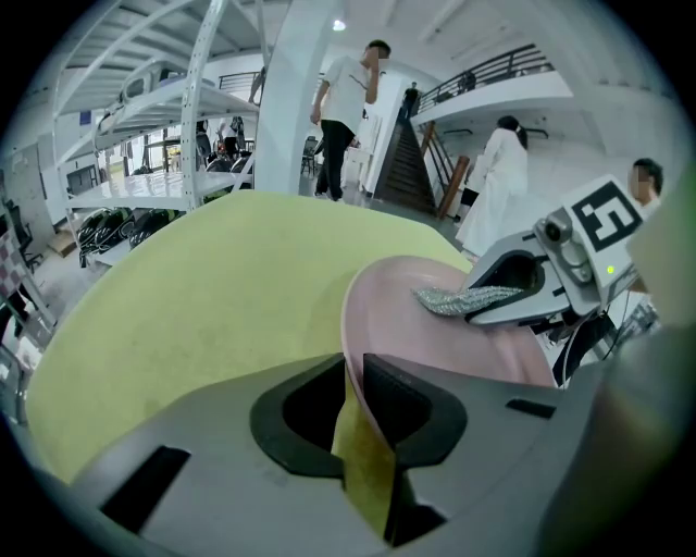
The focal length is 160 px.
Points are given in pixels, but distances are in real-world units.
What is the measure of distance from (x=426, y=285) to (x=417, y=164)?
13.216 ft

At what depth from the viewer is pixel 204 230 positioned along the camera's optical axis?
0.22 meters

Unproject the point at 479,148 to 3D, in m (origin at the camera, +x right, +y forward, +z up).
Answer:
(2.878, 2.577, 2.840)

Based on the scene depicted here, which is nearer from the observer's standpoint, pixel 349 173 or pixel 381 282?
pixel 381 282

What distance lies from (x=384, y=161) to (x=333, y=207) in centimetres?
249.5

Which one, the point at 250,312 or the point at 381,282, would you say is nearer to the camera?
the point at 250,312

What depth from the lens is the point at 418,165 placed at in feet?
10.19

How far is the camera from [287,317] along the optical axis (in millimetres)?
148

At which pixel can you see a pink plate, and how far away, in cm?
[435, 339], 15.0 cm

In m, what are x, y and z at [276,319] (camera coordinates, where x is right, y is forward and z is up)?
(-0.069, 0.143, -0.042)

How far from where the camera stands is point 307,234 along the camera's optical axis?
277mm

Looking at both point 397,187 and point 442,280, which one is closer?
point 442,280

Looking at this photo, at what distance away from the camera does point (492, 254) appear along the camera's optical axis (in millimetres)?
155

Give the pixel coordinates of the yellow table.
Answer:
(184, 317)

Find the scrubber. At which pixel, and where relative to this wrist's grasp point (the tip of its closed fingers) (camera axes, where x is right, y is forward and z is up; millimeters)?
(470, 298), offset (106, 27, 30)

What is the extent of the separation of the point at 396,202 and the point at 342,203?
253.8 centimetres

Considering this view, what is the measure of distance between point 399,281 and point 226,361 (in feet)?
0.63

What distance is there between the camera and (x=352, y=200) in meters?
2.23

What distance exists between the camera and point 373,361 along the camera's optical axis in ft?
0.30

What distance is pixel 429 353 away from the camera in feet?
0.46
